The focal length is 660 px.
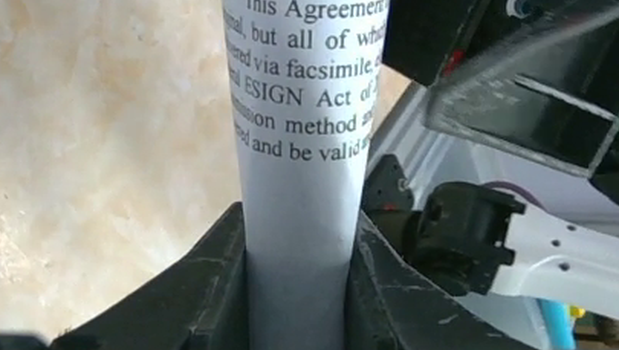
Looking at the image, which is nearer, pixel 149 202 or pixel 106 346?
pixel 106 346

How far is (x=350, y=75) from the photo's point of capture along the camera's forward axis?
97 mm

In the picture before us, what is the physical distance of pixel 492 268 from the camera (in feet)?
1.690

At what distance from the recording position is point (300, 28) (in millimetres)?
92

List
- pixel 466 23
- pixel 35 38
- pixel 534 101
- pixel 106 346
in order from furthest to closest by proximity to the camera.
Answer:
pixel 35 38, pixel 466 23, pixel 534 101, pixel 106 346

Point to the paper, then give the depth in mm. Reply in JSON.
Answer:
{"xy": [309, 0], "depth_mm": 89}

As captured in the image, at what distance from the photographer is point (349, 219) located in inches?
4.48

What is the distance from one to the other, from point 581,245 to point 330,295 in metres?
0.445

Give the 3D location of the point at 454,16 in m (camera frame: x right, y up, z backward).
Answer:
(0.063, 0.069, -0.284)

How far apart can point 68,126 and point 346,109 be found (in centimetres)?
33.6

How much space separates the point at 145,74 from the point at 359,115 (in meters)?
0.368

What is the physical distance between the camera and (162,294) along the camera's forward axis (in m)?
0.094

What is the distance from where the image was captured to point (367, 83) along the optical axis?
3.99 inches

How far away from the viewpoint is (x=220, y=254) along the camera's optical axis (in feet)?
0.365

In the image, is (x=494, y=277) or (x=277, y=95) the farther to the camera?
(x=494, y=277)

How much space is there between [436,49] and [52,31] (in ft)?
0.776

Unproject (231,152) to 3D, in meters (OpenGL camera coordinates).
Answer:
(-0.060, 0.018, -0.509)

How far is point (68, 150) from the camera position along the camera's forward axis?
0.398 m
